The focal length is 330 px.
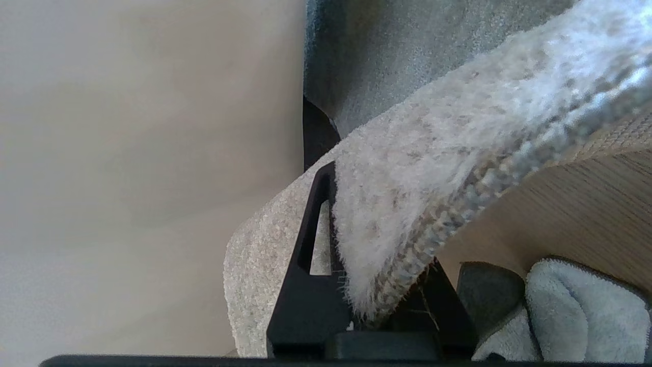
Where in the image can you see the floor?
[570,209]

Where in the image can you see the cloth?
[575, 316]

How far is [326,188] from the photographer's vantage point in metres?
0.11
